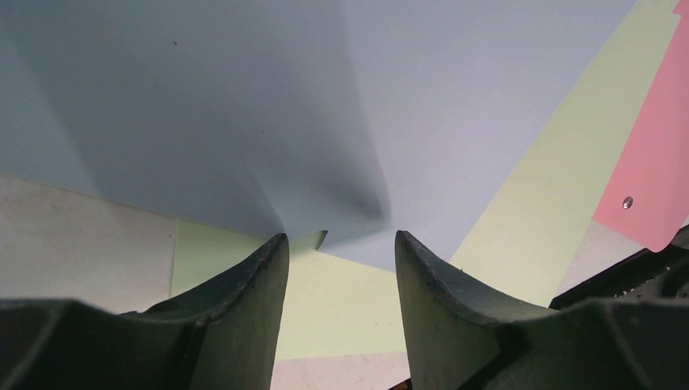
1. Camera-to-spot at pixel <15, 159> range in centimetres?
Roughly 11.0 cm from the viewpoint.
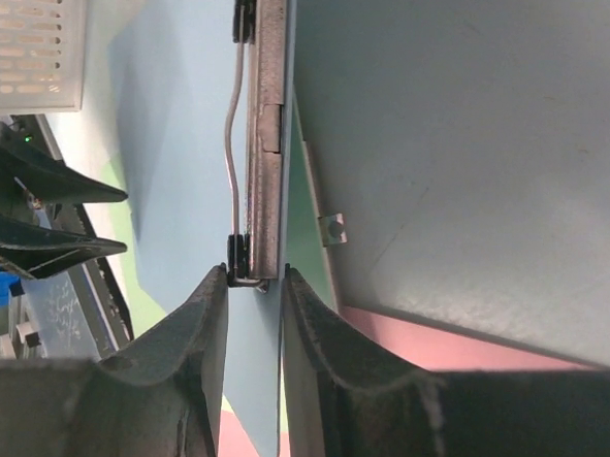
2. Camera-to-spot at pixel <455, 234> range in centimetres?
Roughly 17.4 cm from the viewpoint.
